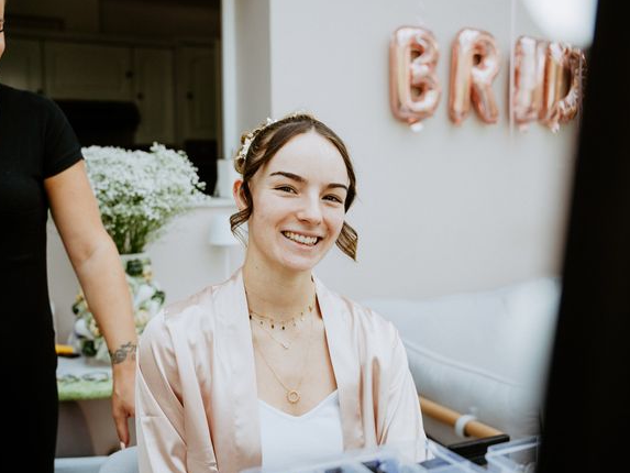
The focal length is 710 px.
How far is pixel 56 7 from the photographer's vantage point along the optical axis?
514 cm

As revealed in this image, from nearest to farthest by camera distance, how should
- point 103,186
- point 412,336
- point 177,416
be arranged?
point 177,416, point 103,186, point 412,336

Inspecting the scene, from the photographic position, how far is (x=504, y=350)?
2705 mm

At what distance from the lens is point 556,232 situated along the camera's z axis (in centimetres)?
29

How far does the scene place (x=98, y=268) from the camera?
1.50 m

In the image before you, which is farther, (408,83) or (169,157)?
(408,83)

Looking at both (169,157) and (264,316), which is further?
(169,157)

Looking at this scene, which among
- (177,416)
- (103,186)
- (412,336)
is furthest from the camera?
(412,336)

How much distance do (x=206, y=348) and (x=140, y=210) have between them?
1042 mm

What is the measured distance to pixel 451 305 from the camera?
2.94 m

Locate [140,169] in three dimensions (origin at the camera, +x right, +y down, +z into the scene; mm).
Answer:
(-543, -207, 2197)

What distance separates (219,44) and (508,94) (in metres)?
2.86

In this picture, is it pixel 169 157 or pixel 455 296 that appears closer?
pixel 169 157

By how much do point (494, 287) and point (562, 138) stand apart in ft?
10.8

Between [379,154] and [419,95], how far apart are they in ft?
1.04

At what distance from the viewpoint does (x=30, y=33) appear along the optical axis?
488 cm

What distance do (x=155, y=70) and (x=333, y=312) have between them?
4481 millimetres

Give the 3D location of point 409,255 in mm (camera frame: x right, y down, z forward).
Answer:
(432, 88, 3253)

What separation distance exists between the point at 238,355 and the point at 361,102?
1.97 m

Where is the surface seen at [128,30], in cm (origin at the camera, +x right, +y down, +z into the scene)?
(-148, -163, 559)

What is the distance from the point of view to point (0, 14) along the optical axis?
4.45 feet

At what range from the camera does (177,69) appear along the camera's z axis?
548 centimetres

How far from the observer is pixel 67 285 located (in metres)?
2.49
